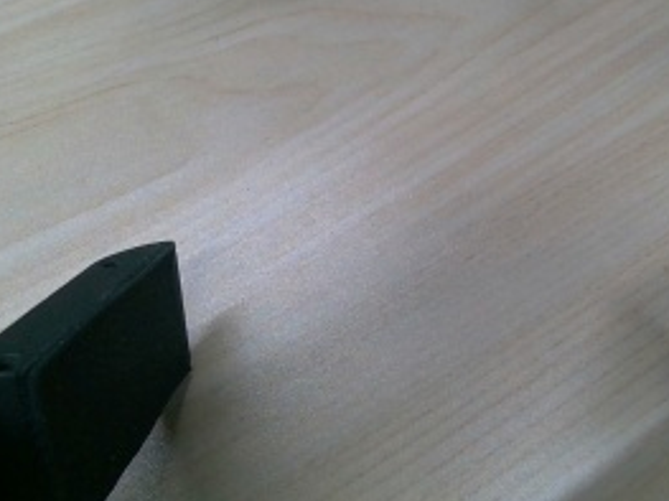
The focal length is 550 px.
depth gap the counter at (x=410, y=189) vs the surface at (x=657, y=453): 36 mm
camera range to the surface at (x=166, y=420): 112 mm
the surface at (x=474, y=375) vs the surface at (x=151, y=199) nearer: the surface at (x=474, y=375)
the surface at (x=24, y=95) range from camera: 181 mm
